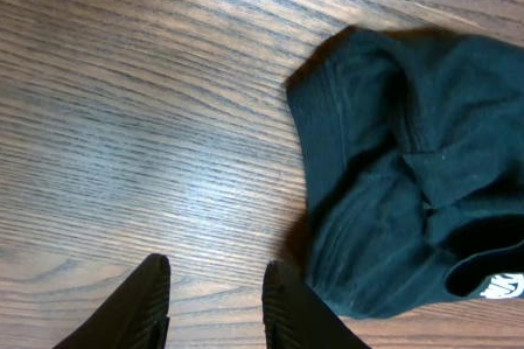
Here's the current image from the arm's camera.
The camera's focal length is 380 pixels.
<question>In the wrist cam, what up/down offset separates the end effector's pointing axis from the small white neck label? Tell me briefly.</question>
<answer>Nudge it 0.093 m down.</answer>
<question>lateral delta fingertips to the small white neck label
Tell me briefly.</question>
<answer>0.158 m to the right or so.</answer>
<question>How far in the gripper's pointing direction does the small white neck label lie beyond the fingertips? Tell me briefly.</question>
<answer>That'd be 0.080 m.</answer>
